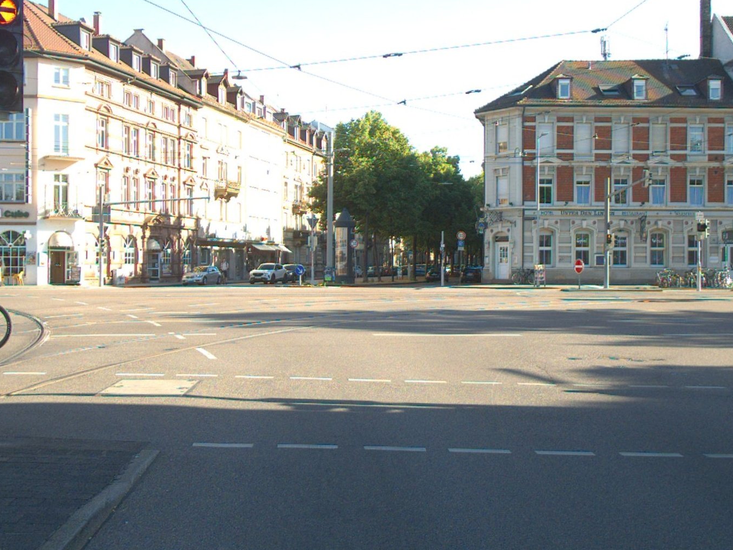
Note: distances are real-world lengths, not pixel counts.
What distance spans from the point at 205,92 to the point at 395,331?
64158mm

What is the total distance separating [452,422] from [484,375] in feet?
11.0

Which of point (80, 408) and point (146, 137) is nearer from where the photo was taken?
point (80, 408)

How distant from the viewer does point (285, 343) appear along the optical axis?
1467cm

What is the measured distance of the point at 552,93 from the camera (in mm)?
59040

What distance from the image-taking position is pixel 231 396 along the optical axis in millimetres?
9227

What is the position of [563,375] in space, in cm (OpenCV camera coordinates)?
(258, 126, 1170)

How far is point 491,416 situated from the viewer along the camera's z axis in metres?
8.53

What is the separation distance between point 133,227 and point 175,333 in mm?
50507

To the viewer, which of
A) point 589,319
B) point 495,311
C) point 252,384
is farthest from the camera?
point 495,311

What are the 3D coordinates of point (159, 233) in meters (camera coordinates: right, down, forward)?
(-16.31, -3.12, 68.85)

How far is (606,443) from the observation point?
295 inches

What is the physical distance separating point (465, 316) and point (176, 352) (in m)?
10.0

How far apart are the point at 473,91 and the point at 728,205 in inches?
1641

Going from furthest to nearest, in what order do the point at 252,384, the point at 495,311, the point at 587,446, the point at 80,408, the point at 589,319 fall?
the point at 495,311
the point at 589,319
the point at 252,384
the point at 80,408
the point at 587,446

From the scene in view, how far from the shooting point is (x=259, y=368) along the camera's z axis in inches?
450

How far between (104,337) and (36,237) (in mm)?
44383

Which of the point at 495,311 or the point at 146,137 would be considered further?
the point at 146,137

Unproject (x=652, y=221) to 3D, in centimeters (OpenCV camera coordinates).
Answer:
(1884, -338, 5858)

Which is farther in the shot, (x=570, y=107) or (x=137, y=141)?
(x=137, y=141)

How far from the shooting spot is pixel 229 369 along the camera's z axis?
1129 cm

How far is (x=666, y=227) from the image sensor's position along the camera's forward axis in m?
58.8

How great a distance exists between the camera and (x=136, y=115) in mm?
65668
